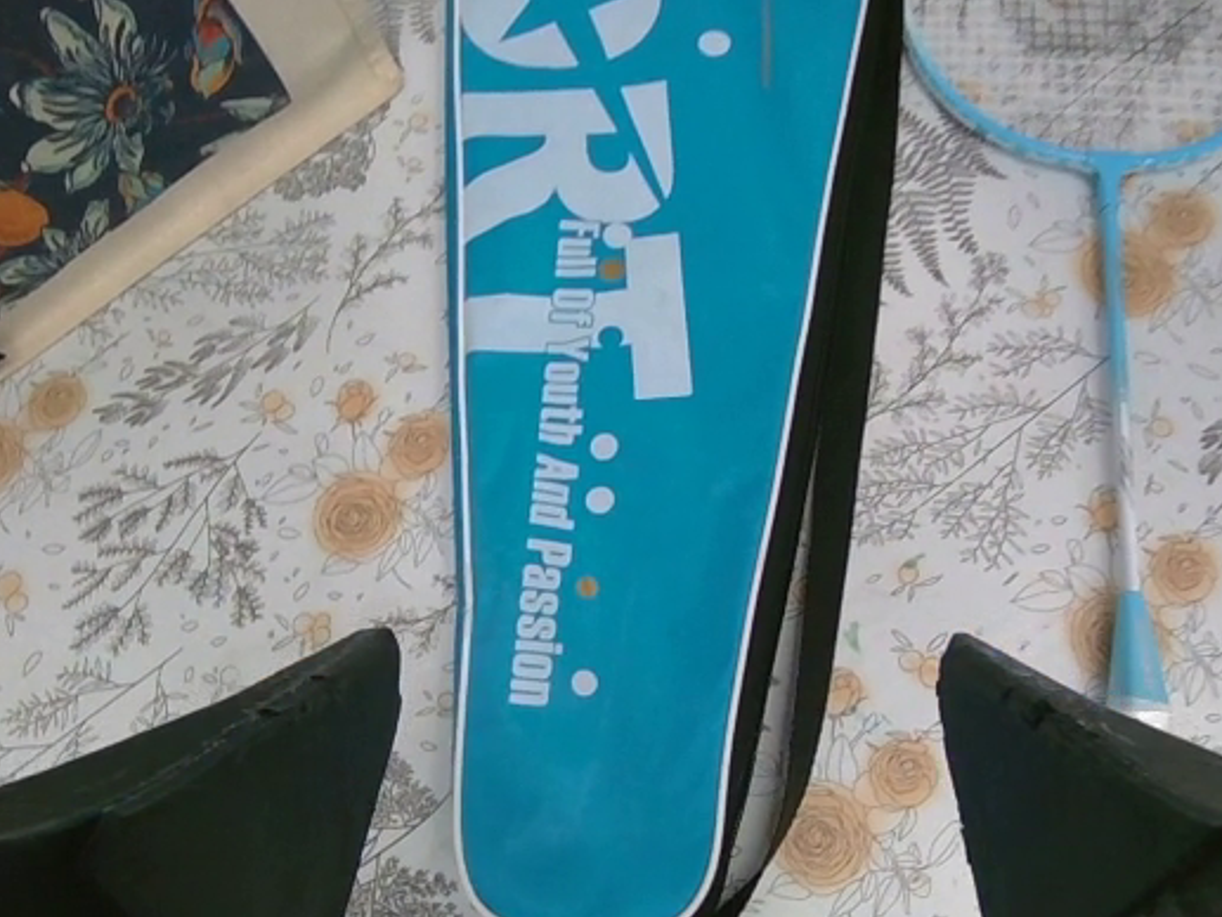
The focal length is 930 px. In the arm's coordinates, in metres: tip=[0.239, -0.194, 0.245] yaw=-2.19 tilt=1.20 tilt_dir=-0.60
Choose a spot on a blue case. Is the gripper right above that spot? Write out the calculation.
Blue case: at (674, 128)
Spot straight below the gripper: (688, 764)
Error right in the image ≈ -0.009 m
Error up in the image ≈ 0.297 m
Image right, in the arm's axes = (cos(yaw), sin(yaw)) = (cos(-2.19), sin(-2.19)) = (-0.580, -0.814)
Image up, in the arm's axes = (-sin(yaw), cos(yaw)) = (0.814, -0.580)
Move = error right × image right + error up × image up = -0.009 × (-0.580, -0.814) + 0.297 × (0.814, -0.580) = (0.247, -0.165) m
Target = tip + move = (0.239, -0.194) + (0.247, -0.165) = (0.486, -0.359) m
Length of the move = √(0.247² + (-0.165)²) = 0.297 m
Lined up (within 0.02 m)? 0.297 ≥ 0.02, so no
